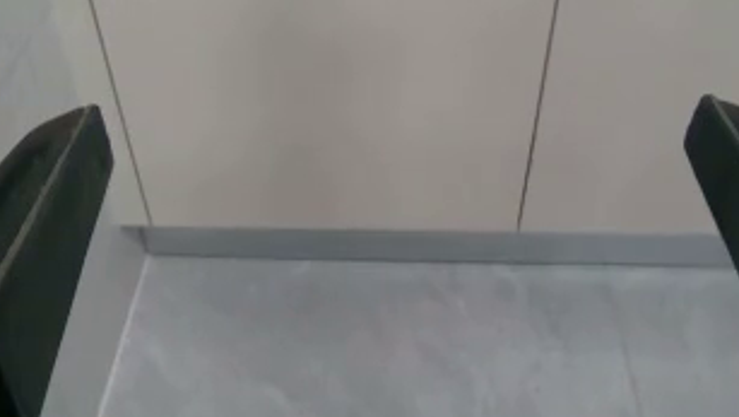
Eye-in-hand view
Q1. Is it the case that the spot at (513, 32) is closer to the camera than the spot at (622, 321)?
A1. Yes

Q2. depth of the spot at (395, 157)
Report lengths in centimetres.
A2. Roughly 80 centimetres

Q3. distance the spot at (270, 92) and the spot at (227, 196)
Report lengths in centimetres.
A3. Roughly 15 centimetres

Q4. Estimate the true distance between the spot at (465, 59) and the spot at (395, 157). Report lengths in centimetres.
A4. Roughly 13 centimetres

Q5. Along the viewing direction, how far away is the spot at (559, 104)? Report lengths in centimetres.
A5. Roughly 75 centimetres

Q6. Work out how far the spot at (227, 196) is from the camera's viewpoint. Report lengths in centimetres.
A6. Roughly 83 centimetres

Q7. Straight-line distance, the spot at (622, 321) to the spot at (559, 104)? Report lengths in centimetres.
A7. Roughly 30 centimetres

